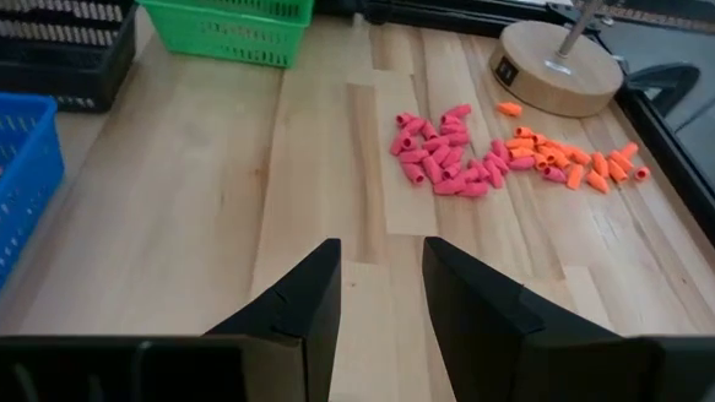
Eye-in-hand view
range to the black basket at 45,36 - 36.1 cm.
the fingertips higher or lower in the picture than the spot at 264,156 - Lower.
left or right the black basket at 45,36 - Left.
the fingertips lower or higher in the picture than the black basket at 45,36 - Lower.
